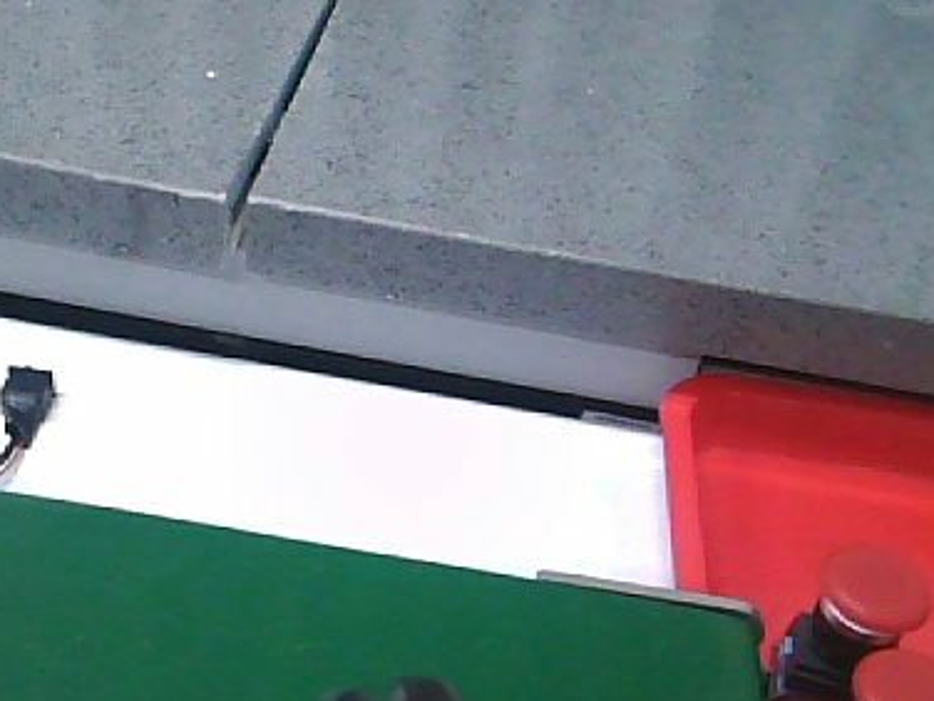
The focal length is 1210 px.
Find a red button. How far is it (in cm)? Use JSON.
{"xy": [870, 587], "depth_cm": 41.1}
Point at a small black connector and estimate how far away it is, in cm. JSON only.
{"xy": [26, 391], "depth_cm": 53.2}
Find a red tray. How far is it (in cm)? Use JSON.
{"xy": [788, 471], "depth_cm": 55.7}
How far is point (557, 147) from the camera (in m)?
0.574
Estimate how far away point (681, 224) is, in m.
0.535
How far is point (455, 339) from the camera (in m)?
0.562
